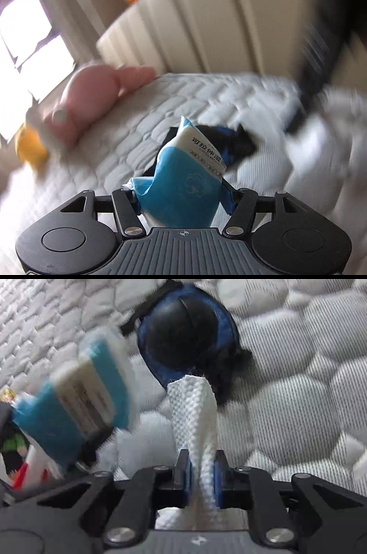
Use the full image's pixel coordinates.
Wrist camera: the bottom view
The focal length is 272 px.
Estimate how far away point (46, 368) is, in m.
0.376
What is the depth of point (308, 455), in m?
0.190
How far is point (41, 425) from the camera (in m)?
0.174
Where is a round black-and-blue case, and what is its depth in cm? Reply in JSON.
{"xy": [187, 340], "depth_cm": 24.0}
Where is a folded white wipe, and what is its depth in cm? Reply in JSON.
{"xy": [196, 424], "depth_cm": 13.3}
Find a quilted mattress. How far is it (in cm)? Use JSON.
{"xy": [327, 351], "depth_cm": 20.5}
